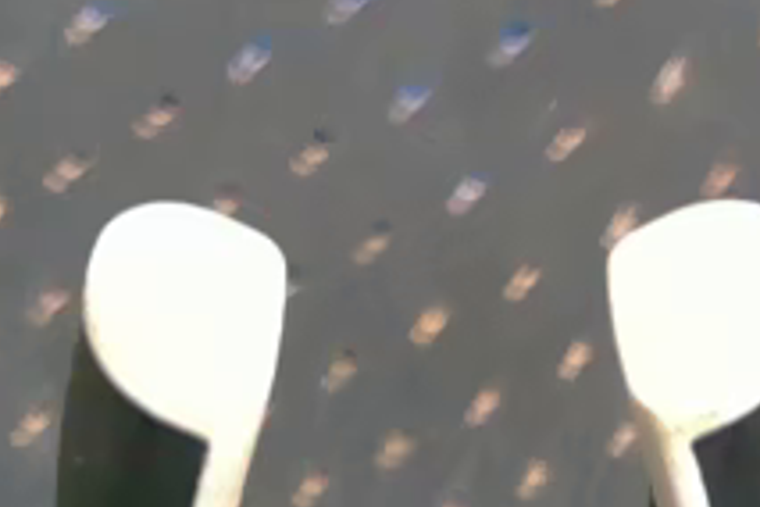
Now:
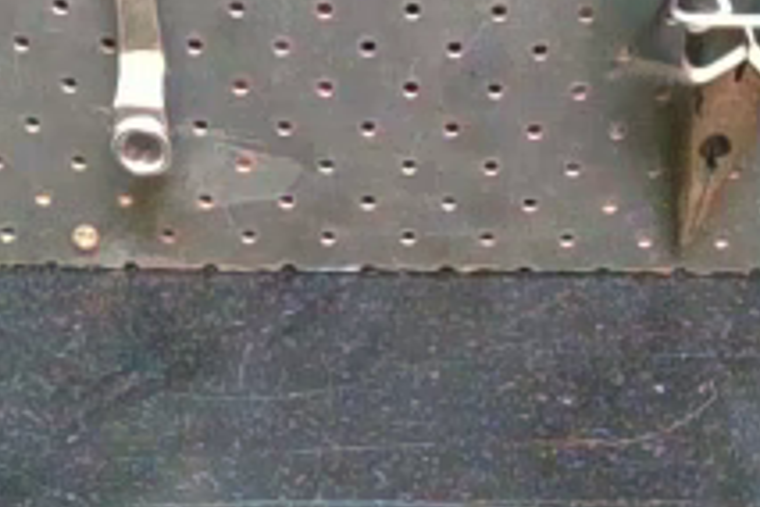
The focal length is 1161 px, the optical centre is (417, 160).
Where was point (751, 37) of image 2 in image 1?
out of view
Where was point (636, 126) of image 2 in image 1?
out of view
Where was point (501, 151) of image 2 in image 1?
out of view
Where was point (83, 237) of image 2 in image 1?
out of view
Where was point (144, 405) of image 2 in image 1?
out of view
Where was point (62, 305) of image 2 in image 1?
out of view
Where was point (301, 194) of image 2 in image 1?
out of view
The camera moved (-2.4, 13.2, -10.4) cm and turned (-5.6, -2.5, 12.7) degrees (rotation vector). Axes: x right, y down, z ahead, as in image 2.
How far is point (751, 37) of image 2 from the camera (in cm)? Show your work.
Same point in image 1: out of view, so can't triangulate
Depth by eye ~ 30.9 cm
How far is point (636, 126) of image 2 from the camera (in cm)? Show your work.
Same point in image 1: out of view, so can't triangulate
Depth by eye ~ 36.1 cm
